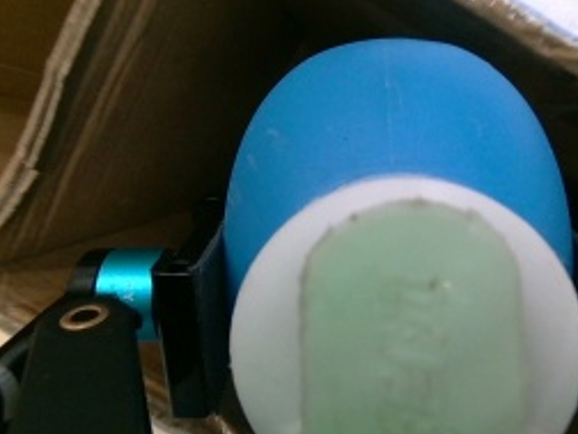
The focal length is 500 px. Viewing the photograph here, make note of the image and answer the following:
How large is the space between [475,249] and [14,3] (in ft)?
0.679

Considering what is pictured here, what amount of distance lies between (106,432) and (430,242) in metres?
0.042

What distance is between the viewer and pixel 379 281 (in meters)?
0.060

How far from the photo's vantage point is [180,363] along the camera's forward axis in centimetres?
8.3

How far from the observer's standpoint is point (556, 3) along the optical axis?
0.213m

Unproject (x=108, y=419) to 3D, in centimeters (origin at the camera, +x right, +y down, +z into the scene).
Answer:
(-2.0, 2.3, 5.8)

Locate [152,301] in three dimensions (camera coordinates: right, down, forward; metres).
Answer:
(-0.022, 0.014, 0.082)

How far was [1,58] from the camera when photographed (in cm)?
20.1

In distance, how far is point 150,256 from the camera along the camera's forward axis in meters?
0.086

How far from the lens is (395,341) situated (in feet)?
0.195

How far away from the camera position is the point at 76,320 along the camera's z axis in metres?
0.074

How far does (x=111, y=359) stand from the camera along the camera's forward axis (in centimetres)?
6.6

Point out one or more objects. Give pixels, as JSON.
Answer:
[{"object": "blue bottle", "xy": [393, 145]}]
